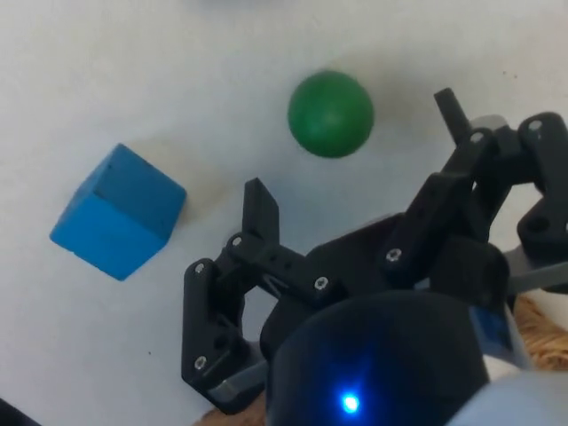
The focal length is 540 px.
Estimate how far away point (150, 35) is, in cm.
27.7
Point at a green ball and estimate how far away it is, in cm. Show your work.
Position in the image: (331, 114)
Opposite edges: (287, 114), (374, 114)
Apparent span = 374 − 287 = 87 px
Physical span ≈ 4.2 cm
Depth = focal length × physical span / apparent span = 540 × 4.2 / 87 = 26.1 cm
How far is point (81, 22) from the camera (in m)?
0.276
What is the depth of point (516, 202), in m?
0.329
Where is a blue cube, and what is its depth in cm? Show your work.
Position in the image: (119, 213)
Opposite edges: (91, 264), (153, 167)
Apparent span = √((153 − 91)² + (264 − 167)²) = 115 px
Physical span ≈ 6.7 cm
Depth = focal length × physical span / apparent span = 540 × 6.7 / 115 = 31.5 cm
